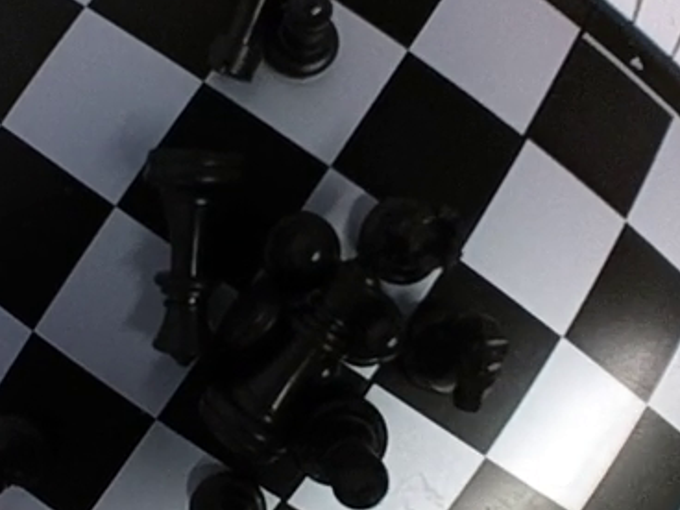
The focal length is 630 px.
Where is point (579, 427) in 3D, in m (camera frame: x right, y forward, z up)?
(0.057, 0.138, -0.040)

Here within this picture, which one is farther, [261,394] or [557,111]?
[557,111]

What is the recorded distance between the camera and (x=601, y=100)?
14.0 centimetres

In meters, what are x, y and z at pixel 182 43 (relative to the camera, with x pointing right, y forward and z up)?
(-0.032, 0.124, 0.044)

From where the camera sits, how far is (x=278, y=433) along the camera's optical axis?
11.1cm

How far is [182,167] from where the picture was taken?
107 millimetres

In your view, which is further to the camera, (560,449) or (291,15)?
(560,449)

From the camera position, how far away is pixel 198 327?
115 mm

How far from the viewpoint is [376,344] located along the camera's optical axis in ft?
0.35

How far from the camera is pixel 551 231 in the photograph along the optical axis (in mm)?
137

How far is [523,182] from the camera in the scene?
0.14 metres

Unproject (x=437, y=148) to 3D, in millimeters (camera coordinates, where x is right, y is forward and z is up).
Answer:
(21, 133, 22)

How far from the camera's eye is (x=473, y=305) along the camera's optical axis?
13.4 cm

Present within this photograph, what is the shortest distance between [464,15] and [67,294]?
10.6 cm

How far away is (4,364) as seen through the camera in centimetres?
11.8

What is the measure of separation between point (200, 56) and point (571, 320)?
0.328ft

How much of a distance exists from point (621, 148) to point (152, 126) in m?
0.11

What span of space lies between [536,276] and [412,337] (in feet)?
0.10

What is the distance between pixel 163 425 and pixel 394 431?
4.8 cm

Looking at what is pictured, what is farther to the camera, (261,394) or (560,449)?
(560,449)
